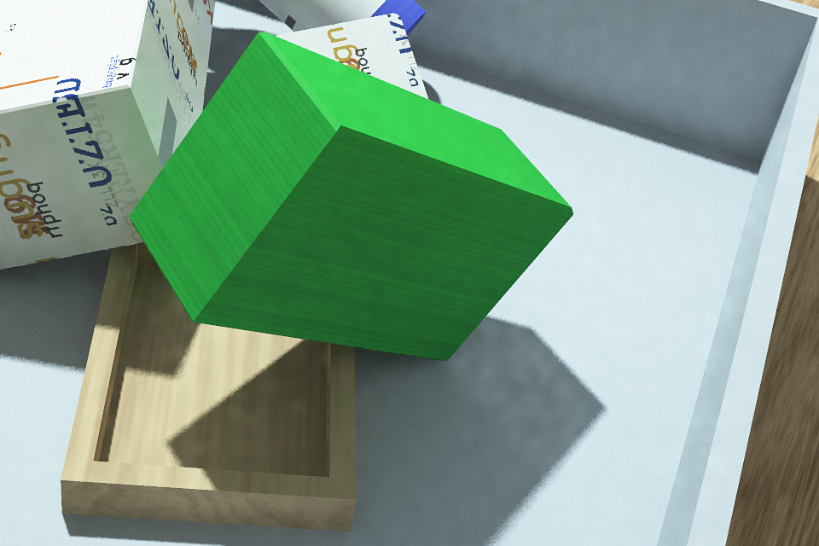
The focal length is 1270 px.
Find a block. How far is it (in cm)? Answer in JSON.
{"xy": [343, 209], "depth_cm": 34.8}
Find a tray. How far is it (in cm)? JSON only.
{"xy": [207, 416], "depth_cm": 39.8}
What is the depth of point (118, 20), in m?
0.419
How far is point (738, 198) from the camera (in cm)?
54.3
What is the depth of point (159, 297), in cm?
43.7
